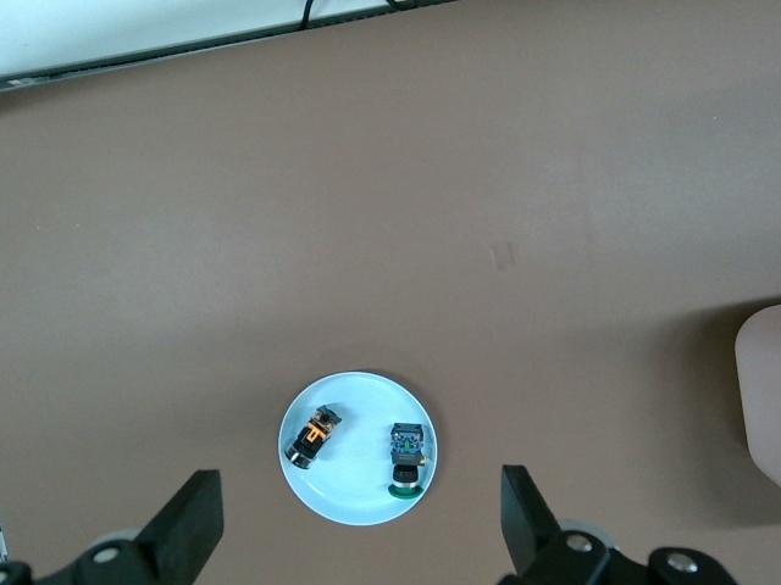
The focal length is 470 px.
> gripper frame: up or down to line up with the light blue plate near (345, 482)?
It's down in the gripper's frame.
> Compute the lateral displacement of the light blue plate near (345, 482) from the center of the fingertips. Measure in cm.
Estimate: 4.8 cm to the left.
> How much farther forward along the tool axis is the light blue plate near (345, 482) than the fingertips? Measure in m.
0.384 m or so.
